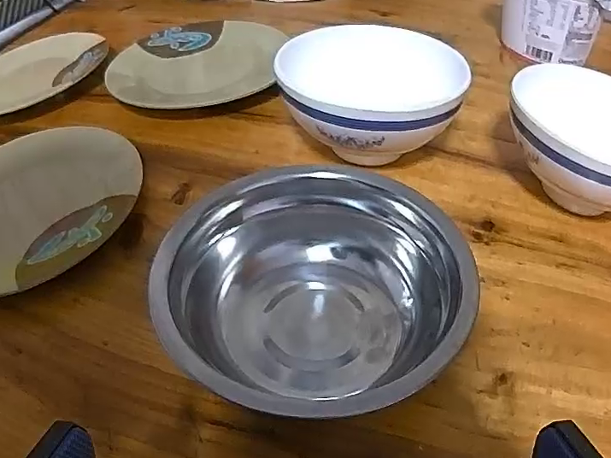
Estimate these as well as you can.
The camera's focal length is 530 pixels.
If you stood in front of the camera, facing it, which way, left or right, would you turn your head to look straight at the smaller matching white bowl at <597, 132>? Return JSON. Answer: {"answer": "left"}
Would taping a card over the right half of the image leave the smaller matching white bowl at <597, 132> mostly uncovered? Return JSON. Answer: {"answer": "no"}
